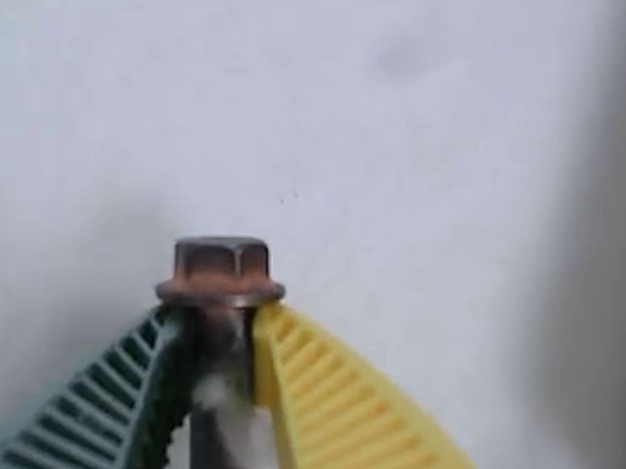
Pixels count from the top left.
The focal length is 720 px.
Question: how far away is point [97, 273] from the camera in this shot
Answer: 0.159 m.

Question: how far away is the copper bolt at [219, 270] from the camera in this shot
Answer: 0.121 m.

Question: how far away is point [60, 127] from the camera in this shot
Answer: 0.170 m.

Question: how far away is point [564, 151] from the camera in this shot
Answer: 0.209 m.

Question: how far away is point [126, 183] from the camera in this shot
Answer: 0.169 m.

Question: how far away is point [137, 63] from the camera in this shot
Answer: 0.182 m.

